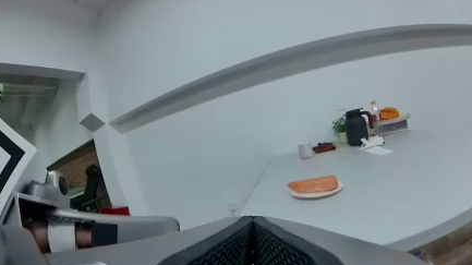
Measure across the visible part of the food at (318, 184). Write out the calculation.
Real span ≈ 15.6 cm
Opposite edges: (290, 189), (338, 182)
Span in the image = √((338 − 290)² + (189 − 182)²) = 49 px
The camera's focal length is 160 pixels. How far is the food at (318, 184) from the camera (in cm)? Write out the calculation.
Depth = focal length × real span ÷ span in the image = 160 × 15.6 ÷ 49 = 50.9 cm
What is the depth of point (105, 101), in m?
1.463
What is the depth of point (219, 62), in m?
1.126
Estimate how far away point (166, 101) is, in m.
1.409
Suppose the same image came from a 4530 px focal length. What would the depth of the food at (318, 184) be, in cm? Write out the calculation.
Depth = focal length × real span ÷ span in the image = 4530 × 15.6 ÷ 49 = 1442.2 cm
